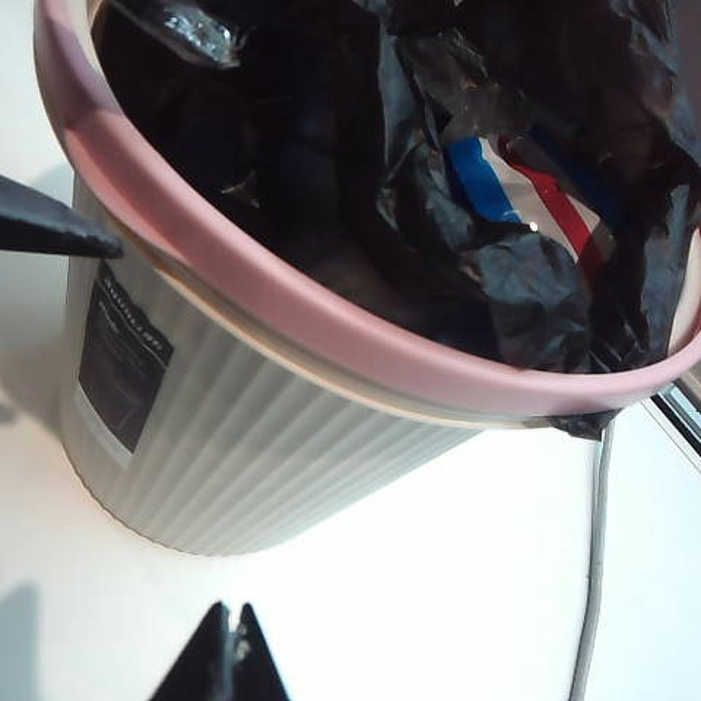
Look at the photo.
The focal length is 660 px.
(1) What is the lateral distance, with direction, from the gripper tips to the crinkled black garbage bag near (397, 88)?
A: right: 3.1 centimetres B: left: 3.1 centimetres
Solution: A
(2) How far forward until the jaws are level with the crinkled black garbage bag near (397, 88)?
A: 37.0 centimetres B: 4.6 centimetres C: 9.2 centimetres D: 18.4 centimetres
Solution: C
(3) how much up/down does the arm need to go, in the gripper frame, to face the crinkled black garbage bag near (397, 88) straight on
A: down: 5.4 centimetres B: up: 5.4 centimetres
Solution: B
